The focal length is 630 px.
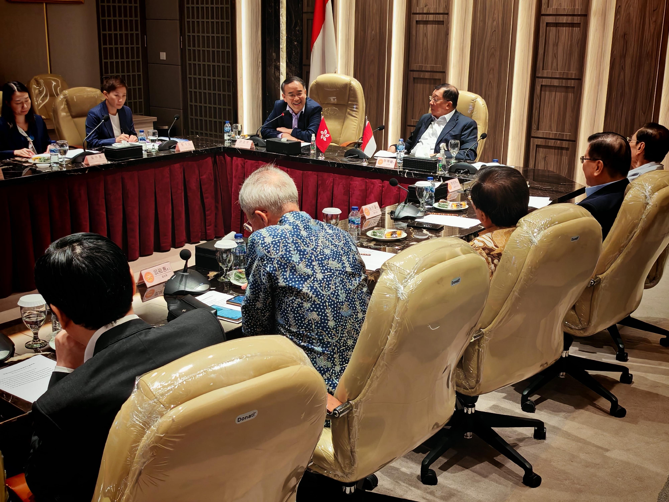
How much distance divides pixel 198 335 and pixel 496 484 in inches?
53.3

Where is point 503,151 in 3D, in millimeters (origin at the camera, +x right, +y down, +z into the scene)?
(1530, -901, 5684)

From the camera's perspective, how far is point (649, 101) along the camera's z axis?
501cm

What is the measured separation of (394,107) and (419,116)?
0.90ft

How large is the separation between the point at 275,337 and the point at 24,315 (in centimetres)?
105

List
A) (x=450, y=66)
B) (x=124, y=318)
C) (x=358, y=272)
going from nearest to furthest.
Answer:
1. (x=124, y=318)
2. (x=358, y=272)
3. (x=450, y=66)

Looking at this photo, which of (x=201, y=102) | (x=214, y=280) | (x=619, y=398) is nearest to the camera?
(x=214, y=280)

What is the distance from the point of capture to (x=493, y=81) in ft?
18.4

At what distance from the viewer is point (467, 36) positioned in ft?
18.7

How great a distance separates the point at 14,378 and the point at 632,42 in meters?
5.06

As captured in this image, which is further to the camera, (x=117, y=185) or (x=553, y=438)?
(x=117, y=185)

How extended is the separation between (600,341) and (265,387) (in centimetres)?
286

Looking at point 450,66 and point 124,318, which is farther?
point 450,66

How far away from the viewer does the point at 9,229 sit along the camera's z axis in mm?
3473

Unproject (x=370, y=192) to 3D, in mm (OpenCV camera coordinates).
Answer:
(229, -368, 3986)

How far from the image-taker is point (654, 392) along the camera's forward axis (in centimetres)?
281

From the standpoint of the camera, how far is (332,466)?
5.13 feet

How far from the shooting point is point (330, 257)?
1.75 metres

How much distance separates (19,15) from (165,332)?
667cm

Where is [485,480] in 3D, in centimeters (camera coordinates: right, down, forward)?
(52, 79, 217)

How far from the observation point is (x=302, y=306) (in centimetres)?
170

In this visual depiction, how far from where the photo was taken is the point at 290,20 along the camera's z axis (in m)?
6.63

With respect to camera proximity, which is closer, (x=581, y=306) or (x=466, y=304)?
(x=466, y=304)
